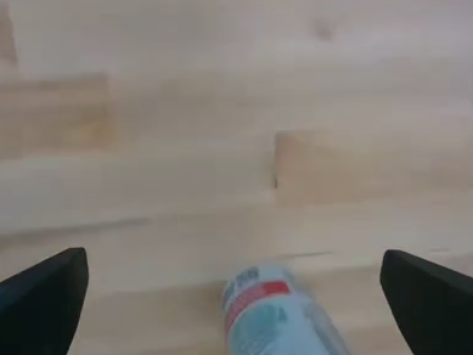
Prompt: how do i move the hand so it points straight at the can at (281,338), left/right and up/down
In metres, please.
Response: 0.027 m right, then 0.069 m down

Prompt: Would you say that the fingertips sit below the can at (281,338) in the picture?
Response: no

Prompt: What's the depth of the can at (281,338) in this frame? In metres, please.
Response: 0.182 m

